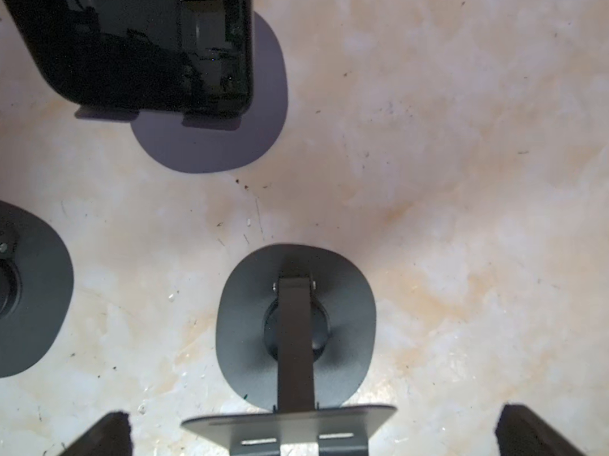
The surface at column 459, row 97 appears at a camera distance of 0.197 m.
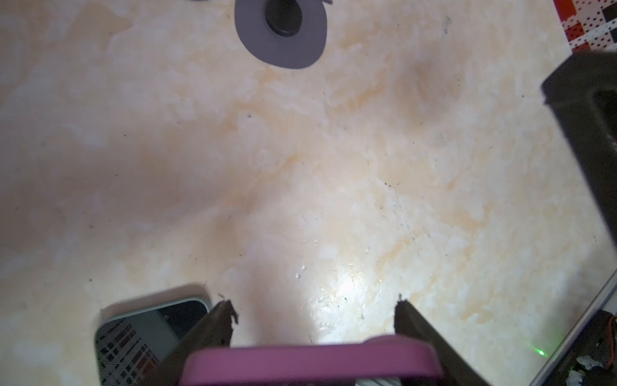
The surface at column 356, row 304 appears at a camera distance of 0.204 m.
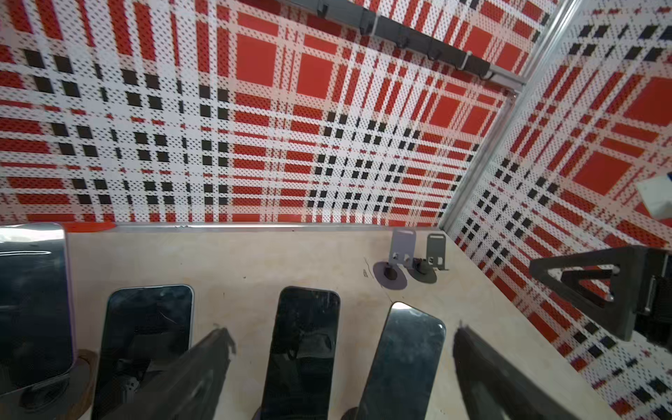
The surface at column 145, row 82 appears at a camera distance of 0.407 m.
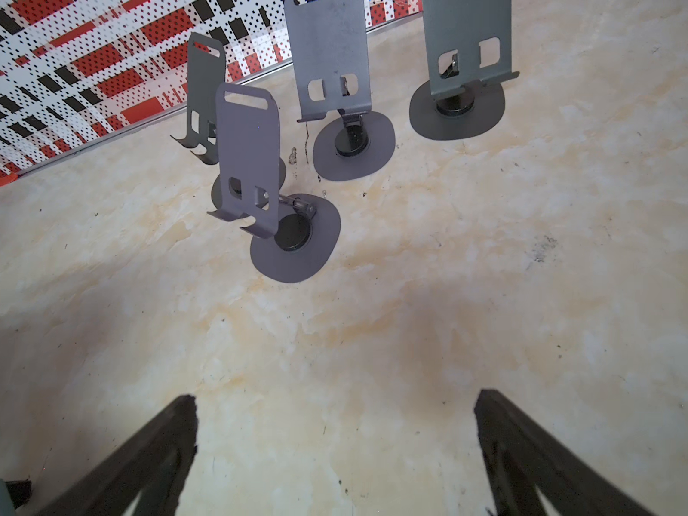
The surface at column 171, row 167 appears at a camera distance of 0.350 m.
